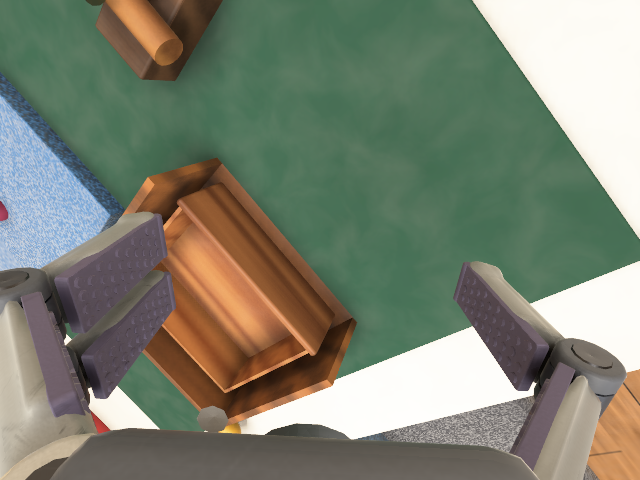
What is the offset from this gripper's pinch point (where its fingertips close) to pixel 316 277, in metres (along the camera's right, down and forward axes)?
(-0.002, 0.029, 0.224)

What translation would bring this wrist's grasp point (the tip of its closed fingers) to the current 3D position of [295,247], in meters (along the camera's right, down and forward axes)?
(-0.025, -0.005, 0.217)

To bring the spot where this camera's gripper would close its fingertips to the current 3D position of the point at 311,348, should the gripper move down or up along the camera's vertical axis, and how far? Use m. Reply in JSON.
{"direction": "down", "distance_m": 0.094}

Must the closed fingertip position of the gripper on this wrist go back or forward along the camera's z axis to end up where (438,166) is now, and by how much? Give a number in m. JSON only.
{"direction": "forward", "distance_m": 0.133}

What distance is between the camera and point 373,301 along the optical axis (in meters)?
0.342

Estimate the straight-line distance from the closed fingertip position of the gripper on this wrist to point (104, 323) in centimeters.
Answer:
7.5

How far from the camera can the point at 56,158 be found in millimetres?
393

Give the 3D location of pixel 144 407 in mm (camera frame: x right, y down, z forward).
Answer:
(-354, 337, 634)

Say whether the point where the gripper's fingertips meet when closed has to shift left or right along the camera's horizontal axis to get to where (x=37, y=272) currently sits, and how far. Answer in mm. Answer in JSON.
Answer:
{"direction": "left", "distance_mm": 68}

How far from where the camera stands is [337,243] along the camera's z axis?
329mm

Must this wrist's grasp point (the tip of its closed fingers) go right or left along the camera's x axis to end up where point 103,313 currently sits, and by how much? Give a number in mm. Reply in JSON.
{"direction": "left", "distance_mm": 62}

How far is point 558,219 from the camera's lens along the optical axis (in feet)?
0.822

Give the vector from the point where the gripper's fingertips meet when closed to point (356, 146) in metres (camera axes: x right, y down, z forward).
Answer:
(0.035, -0.097, 0.150)

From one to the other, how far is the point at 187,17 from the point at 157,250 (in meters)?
0.239

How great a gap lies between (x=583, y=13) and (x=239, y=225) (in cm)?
31.4

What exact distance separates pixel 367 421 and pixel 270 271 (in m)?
0.270

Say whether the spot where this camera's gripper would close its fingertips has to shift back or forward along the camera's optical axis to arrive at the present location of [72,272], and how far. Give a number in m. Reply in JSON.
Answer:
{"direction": "back", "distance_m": 0.051}

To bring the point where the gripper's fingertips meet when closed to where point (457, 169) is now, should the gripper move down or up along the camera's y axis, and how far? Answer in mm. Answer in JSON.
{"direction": "up", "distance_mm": 72}

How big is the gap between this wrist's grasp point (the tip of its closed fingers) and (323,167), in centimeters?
18.8

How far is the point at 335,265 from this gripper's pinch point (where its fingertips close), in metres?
0.210
